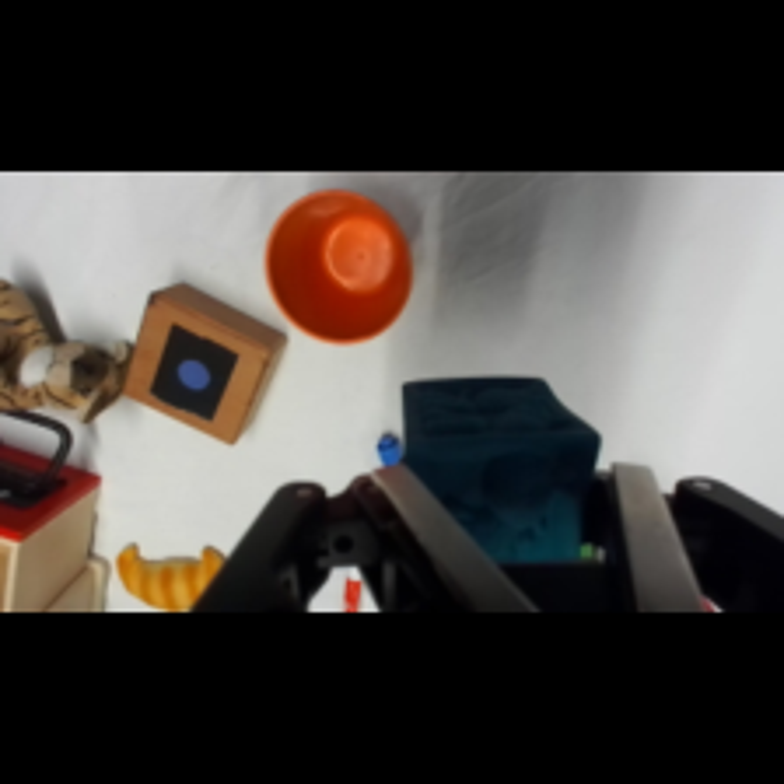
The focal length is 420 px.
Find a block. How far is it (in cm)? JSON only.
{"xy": [201, 362], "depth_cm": 29.6}
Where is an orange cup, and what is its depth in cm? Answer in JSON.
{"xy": [337, 264], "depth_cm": 29.6}
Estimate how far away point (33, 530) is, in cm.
32.2
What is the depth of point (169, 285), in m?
0.315
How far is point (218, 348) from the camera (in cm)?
29.1
